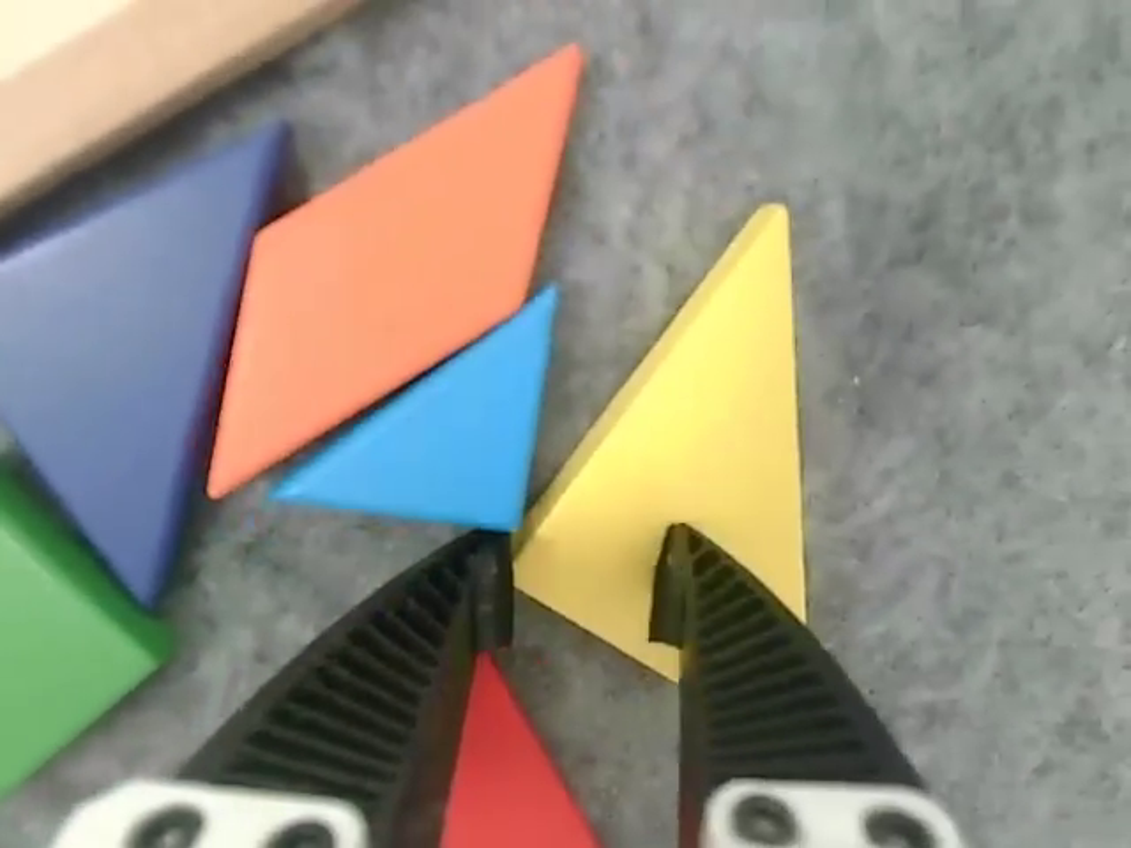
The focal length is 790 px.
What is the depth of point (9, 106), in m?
0.091
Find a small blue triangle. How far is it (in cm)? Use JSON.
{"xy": [433, 437], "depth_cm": 10.9}
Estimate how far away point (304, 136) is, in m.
0.105
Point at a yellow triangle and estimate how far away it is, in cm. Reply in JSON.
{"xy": [698, 424], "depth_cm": 12.3}
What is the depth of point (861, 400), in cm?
13.4
